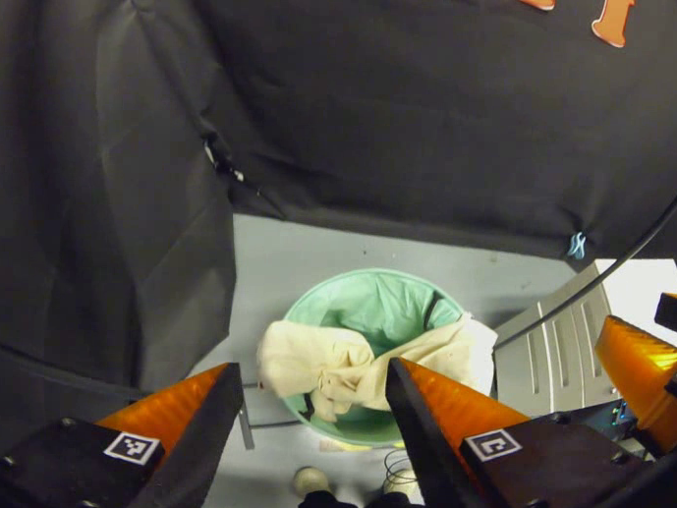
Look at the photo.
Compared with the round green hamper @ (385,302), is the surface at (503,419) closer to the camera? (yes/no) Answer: yes
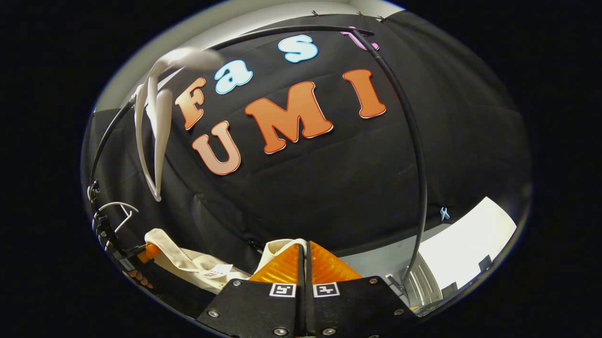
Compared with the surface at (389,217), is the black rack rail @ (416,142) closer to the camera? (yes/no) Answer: yes
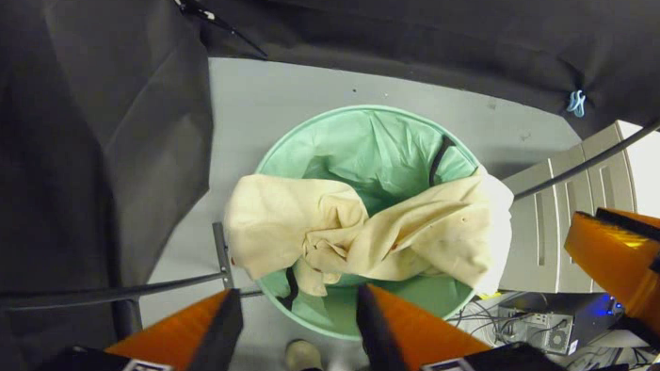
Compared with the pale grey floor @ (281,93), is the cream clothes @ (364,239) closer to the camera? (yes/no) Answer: yes
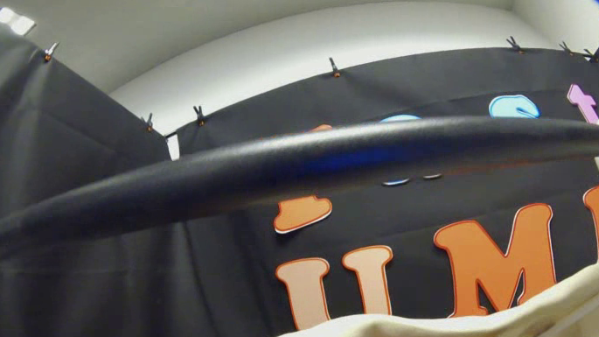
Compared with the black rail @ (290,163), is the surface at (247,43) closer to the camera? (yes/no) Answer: no
